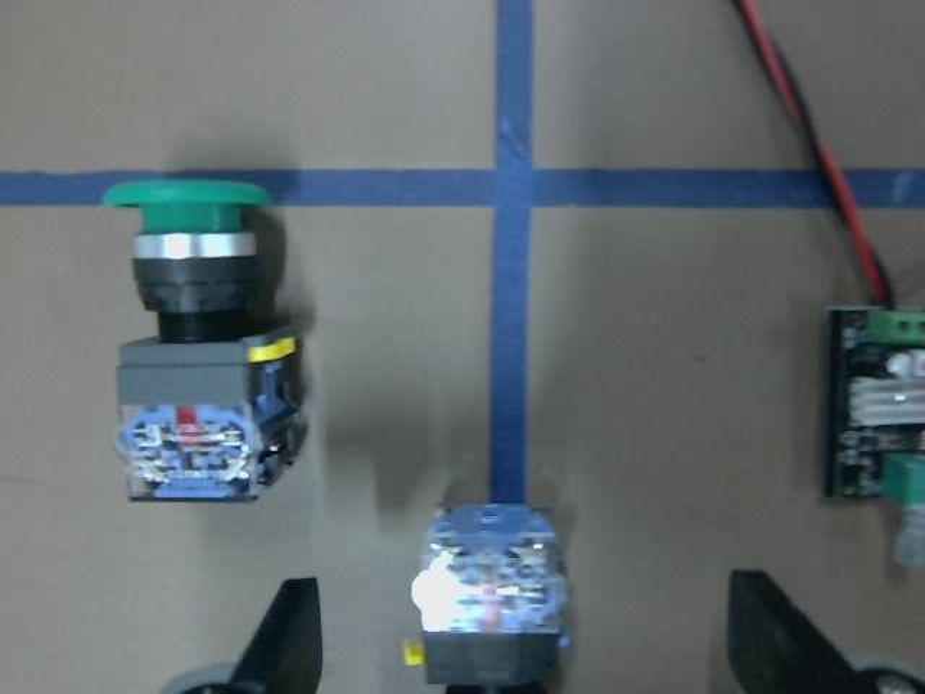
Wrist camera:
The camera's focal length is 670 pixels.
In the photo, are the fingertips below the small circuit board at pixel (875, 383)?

yes

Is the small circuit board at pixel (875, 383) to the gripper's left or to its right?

right

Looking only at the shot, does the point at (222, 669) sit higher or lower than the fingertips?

lower

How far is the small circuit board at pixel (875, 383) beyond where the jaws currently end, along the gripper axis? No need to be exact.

approximately 0.01 metres

